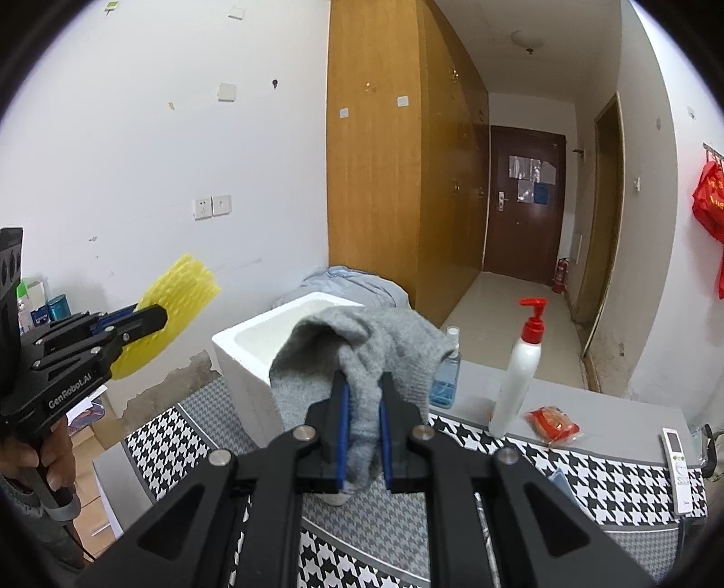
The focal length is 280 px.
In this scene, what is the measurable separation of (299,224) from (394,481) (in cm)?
150.0

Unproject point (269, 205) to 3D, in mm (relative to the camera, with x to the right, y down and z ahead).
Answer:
(-455, -498, 1231)

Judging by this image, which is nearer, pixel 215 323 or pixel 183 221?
pixel 183 221

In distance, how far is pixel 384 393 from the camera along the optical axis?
0.10 metres

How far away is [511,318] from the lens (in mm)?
2306

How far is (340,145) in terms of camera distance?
4.527ft

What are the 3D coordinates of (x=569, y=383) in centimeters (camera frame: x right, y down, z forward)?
(137.2, 50.4, 141.8)

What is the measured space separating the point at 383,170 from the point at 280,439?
1.46 meters

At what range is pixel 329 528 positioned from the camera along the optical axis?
0.22 meters

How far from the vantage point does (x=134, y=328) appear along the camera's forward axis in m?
0.14

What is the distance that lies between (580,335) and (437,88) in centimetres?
229.0

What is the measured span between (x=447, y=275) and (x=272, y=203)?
1.35m

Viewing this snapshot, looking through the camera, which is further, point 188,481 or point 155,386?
point 155,386

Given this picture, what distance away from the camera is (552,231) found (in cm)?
286.2

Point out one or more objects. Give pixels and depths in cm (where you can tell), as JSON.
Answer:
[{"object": "remote", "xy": [677, 471]}, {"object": "grey knitted cloth", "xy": [362, 348], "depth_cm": 11.7}, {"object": "small clear bottle", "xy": [446, 376]}, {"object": "table", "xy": [588, 471]}, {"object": "red packet", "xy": [552, 421], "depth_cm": 31.1}, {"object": "box", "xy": [245, 358], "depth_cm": 24.1}]

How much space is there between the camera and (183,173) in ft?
2.68

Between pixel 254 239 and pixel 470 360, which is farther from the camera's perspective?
pixel 470 360

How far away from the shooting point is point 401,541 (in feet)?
0.68
